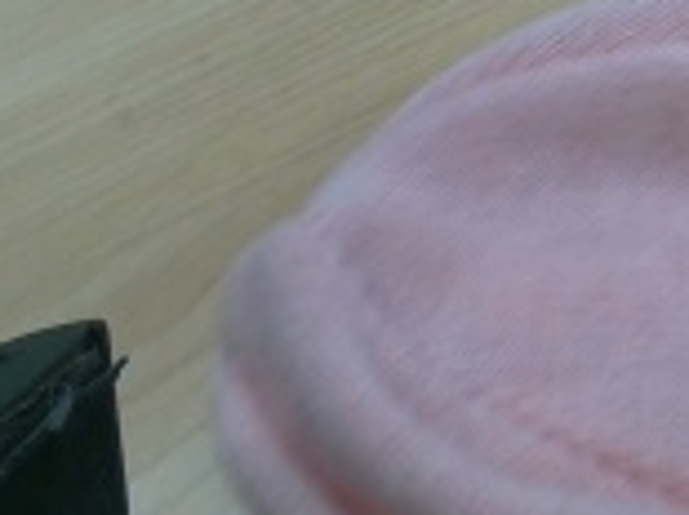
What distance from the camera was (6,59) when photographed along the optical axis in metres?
0.206

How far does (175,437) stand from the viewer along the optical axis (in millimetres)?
167

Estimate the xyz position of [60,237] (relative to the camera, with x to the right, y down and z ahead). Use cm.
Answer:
(-5.3, -0.3, 18.7)

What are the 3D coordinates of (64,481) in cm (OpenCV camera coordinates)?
(-2.4, 2.0, 8.6)

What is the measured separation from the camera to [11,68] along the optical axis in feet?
0.672

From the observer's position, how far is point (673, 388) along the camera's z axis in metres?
0.124

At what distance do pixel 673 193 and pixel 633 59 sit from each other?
0.067ft

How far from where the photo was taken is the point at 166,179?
187 mm

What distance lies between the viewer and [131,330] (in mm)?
176

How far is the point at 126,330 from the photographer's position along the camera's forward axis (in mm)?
176

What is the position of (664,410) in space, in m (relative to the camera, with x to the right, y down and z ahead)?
(0.042, 0.020, 0.122)

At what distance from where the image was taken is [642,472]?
0.392 ft

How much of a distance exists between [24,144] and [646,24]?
123mm

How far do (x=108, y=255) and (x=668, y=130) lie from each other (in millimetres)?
104

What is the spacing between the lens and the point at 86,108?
19.7 centimetres
